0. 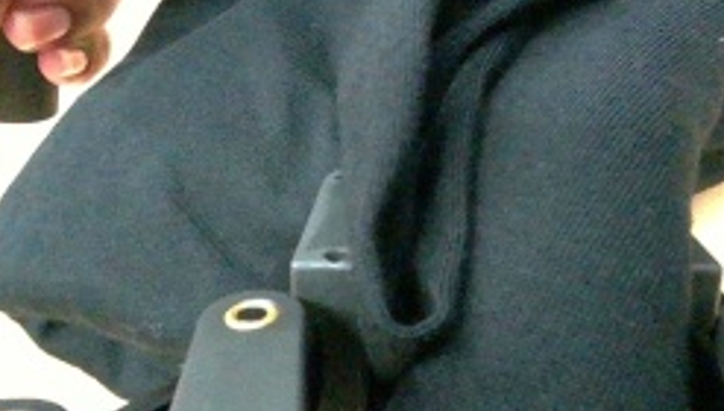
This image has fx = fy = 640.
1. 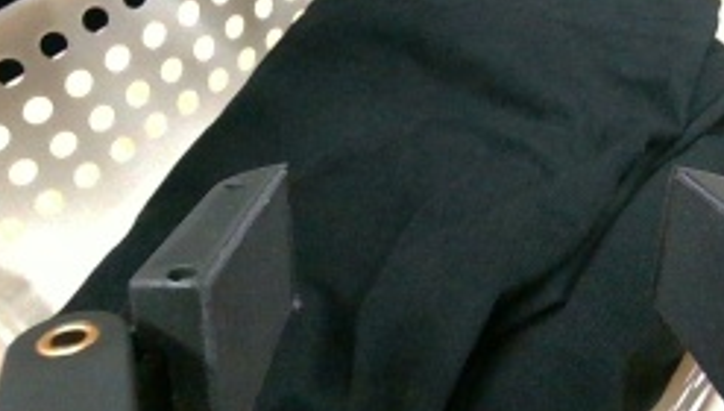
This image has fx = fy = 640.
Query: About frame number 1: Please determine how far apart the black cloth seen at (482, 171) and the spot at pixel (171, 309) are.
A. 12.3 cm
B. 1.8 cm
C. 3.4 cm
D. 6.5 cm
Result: A
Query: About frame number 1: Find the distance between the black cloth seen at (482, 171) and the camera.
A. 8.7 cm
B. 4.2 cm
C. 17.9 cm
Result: C
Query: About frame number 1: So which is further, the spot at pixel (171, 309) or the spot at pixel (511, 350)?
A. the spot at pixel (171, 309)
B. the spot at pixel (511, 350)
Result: B
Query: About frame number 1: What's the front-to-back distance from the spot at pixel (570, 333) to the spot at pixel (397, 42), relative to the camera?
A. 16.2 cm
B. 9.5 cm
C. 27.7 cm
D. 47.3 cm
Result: B
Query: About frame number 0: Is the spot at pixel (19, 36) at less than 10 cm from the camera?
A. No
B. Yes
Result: A
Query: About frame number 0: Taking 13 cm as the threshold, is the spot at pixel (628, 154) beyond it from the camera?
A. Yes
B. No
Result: B
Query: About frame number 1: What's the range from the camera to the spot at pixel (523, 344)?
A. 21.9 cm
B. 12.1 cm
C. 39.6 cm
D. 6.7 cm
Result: B
